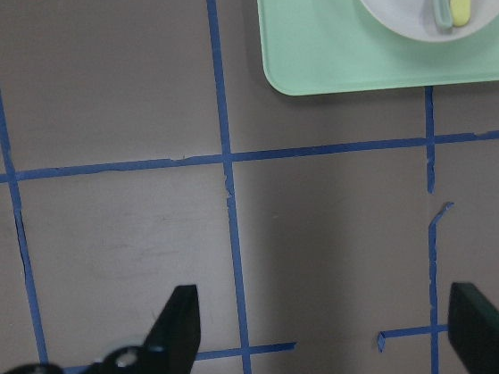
### The plate seen at (402, 4) on the left side of the tool?
no

### In the wrist camera's image, what's the vertical gap between the plate seen at (402, 4) and the gripper's pointing direction? Answer in a sentence.
Go 0.181 meters up.

### What is the projected distance from the fingertips to the plate seen at (402, 4) along the approach direction? Answer in a sentence.
The plate seen at (402, 4) is 0.346 meters ahead.

